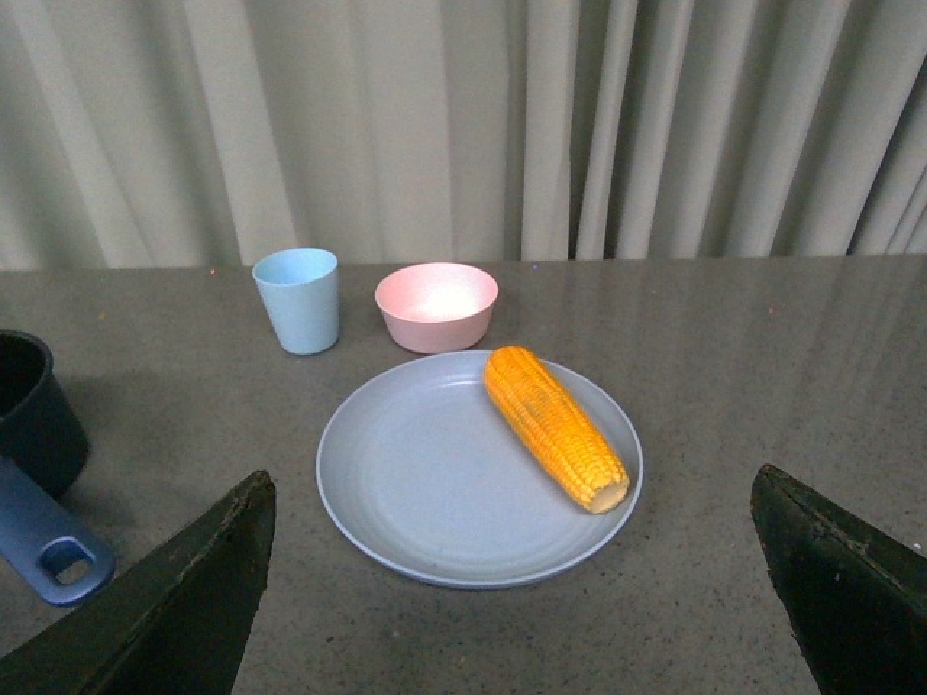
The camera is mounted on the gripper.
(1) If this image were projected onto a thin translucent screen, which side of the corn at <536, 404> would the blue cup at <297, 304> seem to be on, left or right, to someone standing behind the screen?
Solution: right
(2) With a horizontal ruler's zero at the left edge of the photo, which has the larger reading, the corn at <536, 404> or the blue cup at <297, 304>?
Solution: the corn
